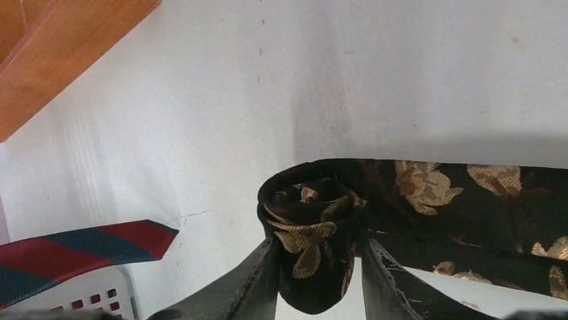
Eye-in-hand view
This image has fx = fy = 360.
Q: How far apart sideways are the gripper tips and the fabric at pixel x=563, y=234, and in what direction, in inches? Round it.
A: 3in right
